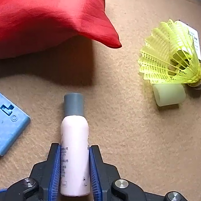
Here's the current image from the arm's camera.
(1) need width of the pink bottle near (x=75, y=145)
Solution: The pink bottle near (x=75, y=145): about 1.8 cm.
